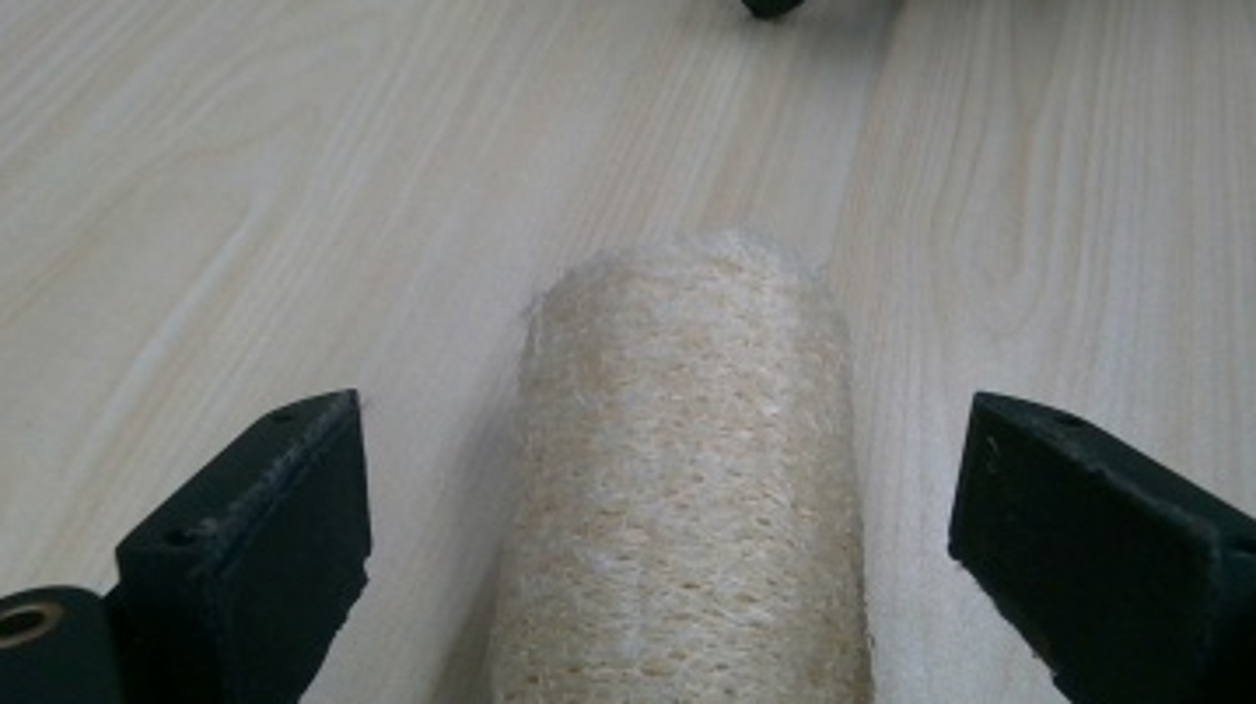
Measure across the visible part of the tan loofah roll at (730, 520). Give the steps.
True span ≈ 4.3 cm
Opposite edges: (519, 520), (858, 520)
Span in pixels = 858 − 519 = 339 px
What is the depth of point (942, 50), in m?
0.197
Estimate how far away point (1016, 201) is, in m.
0.173
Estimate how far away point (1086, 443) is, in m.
0.079
